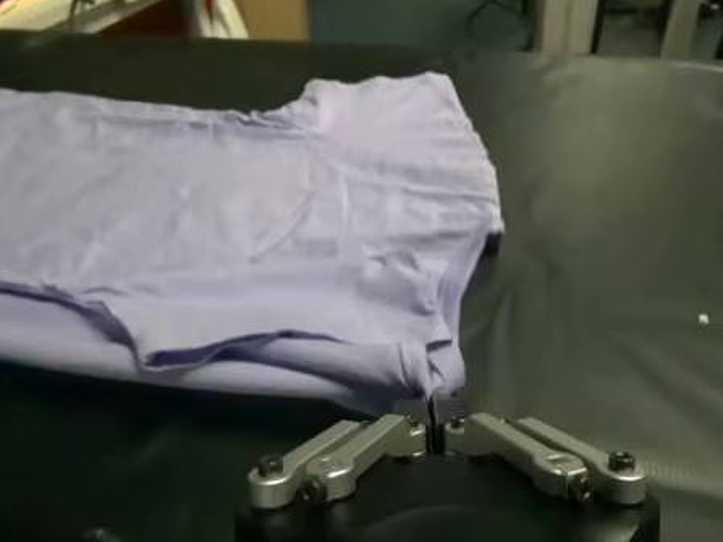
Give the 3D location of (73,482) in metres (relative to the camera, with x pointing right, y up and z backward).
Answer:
(-0.134, -0.099, -0.256)

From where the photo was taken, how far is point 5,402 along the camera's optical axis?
296 millimetres

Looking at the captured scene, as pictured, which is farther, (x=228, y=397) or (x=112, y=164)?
(x=112, y=164)

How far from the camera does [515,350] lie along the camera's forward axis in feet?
0.921

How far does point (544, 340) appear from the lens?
0.283 m

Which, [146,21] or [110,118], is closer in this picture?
[110,118]

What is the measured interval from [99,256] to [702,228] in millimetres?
389

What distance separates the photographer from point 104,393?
0.292 meters

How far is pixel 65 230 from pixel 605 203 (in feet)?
1.204

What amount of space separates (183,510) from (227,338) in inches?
3.09

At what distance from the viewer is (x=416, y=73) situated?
22.33 inches

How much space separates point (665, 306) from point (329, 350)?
19.5 centimetres

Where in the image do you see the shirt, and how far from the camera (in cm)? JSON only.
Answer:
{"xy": [207, 199], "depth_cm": 36.8}

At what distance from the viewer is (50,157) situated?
442 mm

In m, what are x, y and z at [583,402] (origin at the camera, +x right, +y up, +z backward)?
(0.109, -0.064, -0.252)

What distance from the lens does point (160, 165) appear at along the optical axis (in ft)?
1.355

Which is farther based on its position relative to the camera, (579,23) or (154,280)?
(579,23)

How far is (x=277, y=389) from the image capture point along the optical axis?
10.24 inches
